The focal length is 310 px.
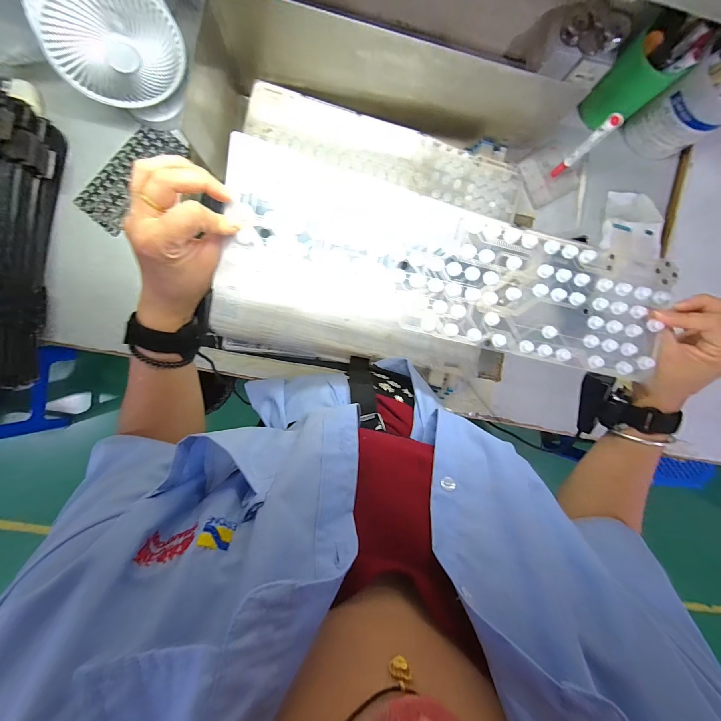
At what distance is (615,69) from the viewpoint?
486mm

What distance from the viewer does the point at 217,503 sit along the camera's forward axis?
0.668 ft

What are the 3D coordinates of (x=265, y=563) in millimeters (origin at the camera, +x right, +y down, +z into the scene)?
(-52, 111, 171)

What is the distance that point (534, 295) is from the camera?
0.31m

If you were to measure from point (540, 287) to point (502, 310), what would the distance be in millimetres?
43

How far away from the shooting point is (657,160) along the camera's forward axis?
22.66 inches

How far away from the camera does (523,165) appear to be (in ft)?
1.82

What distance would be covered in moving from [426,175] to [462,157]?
6.5cm

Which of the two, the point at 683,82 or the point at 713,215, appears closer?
the point at 683,82

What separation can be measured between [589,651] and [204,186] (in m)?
0.38

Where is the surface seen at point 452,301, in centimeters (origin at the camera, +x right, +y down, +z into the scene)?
(9.0, -5.8, 30.6)

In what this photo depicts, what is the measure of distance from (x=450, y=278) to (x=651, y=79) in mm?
497

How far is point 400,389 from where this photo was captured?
1.426 ft

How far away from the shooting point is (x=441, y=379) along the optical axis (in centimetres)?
51.2

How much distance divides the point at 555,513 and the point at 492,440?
7.3cm

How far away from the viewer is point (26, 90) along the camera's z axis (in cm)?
45.2

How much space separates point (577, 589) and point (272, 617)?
0.621 ft

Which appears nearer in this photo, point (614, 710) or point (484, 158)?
point (614, 710)

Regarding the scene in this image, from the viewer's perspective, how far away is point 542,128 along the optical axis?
1.564 ft

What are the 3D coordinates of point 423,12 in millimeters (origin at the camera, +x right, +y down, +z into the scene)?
(105, -582, 524)

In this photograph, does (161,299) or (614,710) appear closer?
(614,710)

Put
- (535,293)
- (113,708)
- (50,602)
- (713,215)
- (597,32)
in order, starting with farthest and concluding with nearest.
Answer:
(713,215) > (597,32) > (535,293) > (50,602) > (113,708)

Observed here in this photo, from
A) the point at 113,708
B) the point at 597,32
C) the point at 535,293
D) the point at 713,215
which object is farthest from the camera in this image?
the point at 713,215
